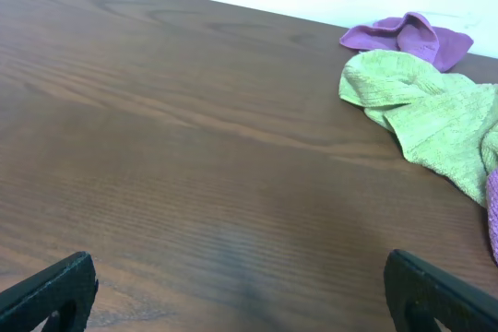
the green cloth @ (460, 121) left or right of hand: right
